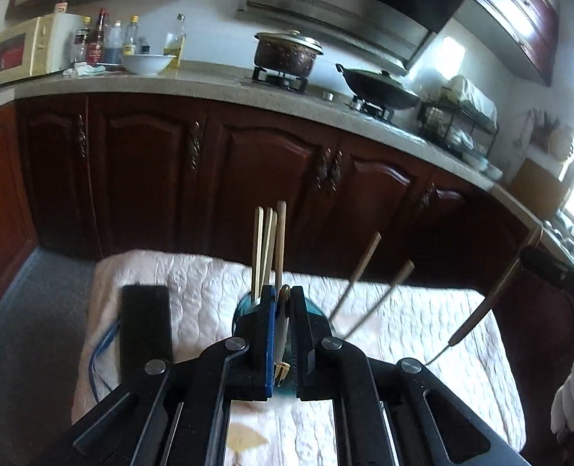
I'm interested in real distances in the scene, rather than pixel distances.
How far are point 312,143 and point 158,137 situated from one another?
46.4 centimetres

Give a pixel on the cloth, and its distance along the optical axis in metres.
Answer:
[430, 328], 0.449 metres

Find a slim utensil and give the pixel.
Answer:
(282,337)

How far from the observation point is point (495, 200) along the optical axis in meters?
0.866

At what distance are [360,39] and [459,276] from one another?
1245 millimetres

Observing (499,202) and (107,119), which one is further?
(499,202)

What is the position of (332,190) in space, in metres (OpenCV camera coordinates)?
(0.154, -0.141, 0.844)

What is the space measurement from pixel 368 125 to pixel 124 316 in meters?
0.762

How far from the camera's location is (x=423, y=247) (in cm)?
106.2

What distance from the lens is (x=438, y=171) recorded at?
2.748 feet

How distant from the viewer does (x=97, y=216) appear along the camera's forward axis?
772 mm

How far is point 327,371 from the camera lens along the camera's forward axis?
73 mm

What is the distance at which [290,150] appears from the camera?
0.747 meters

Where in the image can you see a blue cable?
[105,340]

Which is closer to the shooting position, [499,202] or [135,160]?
[135,160]

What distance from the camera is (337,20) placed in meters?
0.854

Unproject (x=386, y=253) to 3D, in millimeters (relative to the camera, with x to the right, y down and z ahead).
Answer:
(429, 88, 1055)

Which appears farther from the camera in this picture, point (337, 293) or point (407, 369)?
point (337, 293)

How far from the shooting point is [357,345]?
397 mm

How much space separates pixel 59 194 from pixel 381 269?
1.393 m
